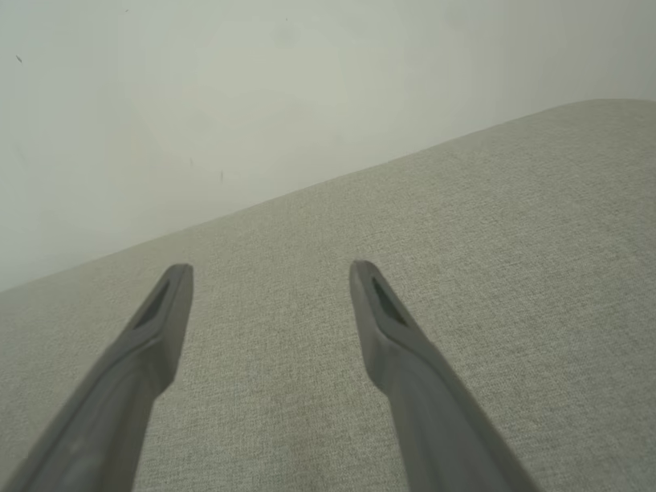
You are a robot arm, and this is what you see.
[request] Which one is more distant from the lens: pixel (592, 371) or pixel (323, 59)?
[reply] Pixel (323, 59) lies farther out.
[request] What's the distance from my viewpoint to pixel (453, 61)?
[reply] Around 575 mm.
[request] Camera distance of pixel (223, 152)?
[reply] I'd say 598 mm.
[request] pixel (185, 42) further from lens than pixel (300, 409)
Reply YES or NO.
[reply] YES.
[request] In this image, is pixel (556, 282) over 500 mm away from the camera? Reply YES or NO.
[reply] NO.
